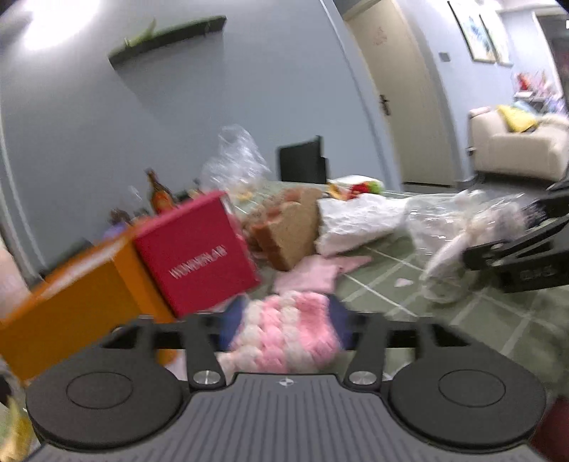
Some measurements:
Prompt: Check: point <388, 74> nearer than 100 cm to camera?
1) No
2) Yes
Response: 1

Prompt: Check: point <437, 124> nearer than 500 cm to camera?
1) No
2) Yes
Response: 2

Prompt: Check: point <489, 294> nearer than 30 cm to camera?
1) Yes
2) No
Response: 1

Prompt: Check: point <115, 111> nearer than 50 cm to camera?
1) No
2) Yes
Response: 1

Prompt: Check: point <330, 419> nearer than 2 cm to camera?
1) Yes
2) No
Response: 2

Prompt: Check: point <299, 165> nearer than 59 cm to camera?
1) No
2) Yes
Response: 1

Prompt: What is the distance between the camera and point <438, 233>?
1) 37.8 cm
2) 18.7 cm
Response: 2

